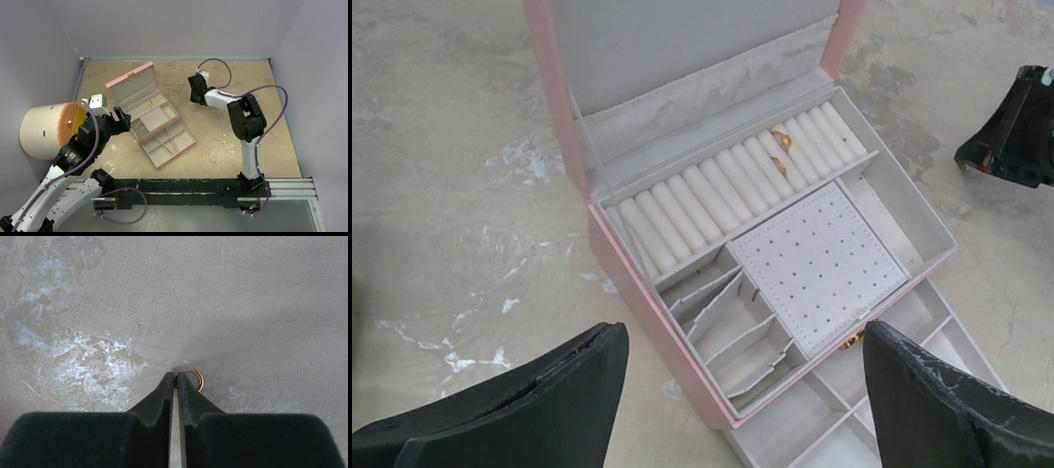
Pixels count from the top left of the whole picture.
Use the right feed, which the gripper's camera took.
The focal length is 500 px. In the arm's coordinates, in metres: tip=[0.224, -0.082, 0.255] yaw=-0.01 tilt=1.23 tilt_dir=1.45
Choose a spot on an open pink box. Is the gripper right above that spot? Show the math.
Open pink box: at (653, 321)
Going straight down, the gripper lands at: (658, 403)
Error right in the picture ≈ -0.013 m
Error up in the picture ≈ 0.047 m
Picture right, in the arm's axes = (cos(yaw), sin(yaw)) = (cos(-0.01), sin(-0.01)) = (1.000, -0.010)
Picture up, in the arm's axes = (-sin(yaw), cos(yaw)) = (0.010, 1.000)
Move = error right × picture right + error up × picture up = -0.013 × (1.000, -0.010) + 0.047 × (0.010, 1.000) = (-0.013, 0.047) m
Goal = tip + move = (0.224, -0.082) + (-0.013, 0.047) = (0.211, -0.035) m
Length of the move = √((-0.013)² + 0.047²) = 0.049 m
Lined up (within 0.02 m)? 0.049 ≥ 0.02, so no
